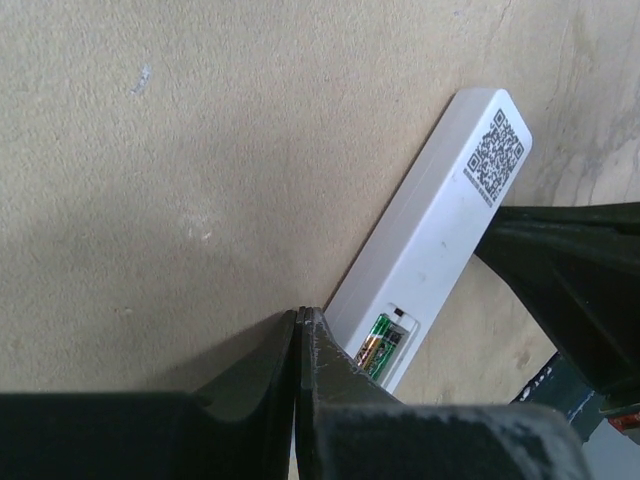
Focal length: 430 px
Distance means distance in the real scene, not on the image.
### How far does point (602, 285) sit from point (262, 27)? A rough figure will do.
Roughly 14 centimeters.

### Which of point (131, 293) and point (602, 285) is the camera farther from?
Point (602, 285).

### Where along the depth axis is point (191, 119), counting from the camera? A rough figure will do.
Roughly 12 centimeters.

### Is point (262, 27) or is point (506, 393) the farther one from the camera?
Point (506, 393).

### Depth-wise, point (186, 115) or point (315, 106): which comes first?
Point (186, 115).

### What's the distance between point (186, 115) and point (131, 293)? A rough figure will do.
Roughly 5 centimeters.

